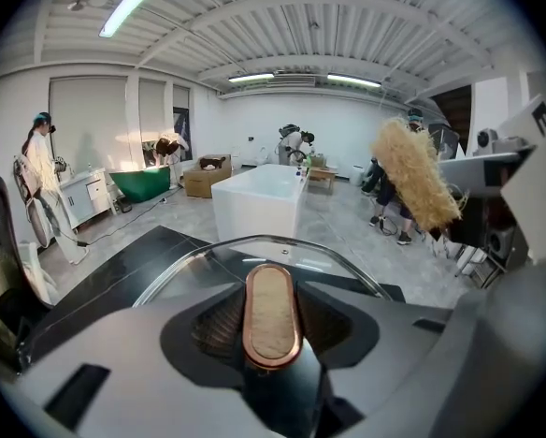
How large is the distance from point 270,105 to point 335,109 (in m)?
1.898

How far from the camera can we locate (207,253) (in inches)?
8.31

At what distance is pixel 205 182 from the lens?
2129 millimetres

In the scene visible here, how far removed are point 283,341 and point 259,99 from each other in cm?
510.1

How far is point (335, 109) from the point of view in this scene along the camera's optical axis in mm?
3155

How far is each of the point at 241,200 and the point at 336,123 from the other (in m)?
4.001

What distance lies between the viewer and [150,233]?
0.241 m

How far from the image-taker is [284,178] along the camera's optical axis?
197.5cm

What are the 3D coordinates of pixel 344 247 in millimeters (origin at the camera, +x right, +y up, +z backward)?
(758, -306, -1393)

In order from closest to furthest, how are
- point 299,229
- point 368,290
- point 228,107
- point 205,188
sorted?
point 368,290, point 299,229, point 205,188, point 228,107

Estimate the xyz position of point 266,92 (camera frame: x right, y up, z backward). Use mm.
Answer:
(-155, 3614, -3161)

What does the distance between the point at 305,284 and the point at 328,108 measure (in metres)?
4.685

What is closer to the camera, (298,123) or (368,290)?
(368,290)

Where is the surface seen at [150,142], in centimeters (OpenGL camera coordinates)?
(-272.1, 167.3, -225.0)

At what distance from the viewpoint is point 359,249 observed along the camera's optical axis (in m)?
1.366

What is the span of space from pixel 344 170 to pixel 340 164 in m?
0.235

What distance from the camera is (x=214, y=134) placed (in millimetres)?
4009

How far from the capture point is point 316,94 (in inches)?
120.90

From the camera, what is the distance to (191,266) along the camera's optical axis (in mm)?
187

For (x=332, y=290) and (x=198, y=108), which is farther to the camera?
(x=198, y=108)

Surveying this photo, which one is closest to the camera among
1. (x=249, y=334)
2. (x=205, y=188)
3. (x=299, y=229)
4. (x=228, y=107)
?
(x=249, y=334)

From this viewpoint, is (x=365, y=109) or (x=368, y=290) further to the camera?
(x=365, y=109)

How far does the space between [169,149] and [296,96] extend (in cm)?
363.1
